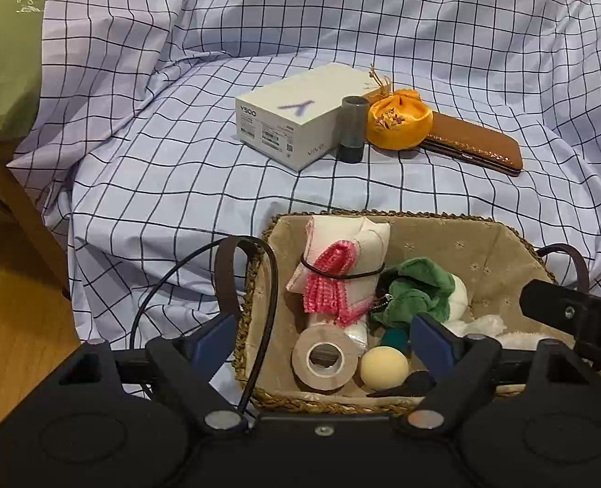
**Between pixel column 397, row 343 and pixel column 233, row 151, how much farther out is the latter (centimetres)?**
9.3 cm

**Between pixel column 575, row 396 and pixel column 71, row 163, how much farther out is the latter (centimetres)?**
29.7 cm

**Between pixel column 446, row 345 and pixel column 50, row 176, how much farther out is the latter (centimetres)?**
24.1 cm

